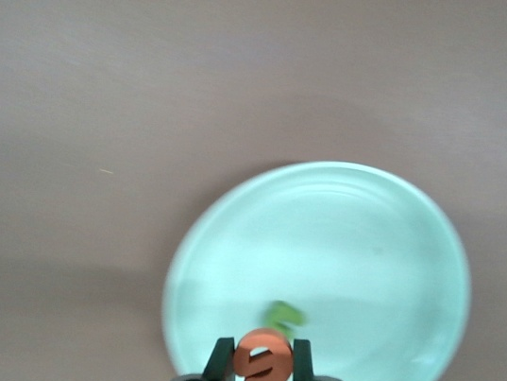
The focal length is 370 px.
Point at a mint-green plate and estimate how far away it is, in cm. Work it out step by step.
Position in the image: (340, 240)
Edge pixels: (175, 255), (468, 298)
Size in pixels = √((468 − 175)² + (298 − 255)²) = 296 px
Actual size ≈ 19.3 cm
Distance = focal length × actual size ÷ size in pixels = 370 × 19.3 ÷ 296 = 24.1 cm
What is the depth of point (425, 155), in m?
0.247
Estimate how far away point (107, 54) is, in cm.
21.0
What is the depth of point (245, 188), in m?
0.210
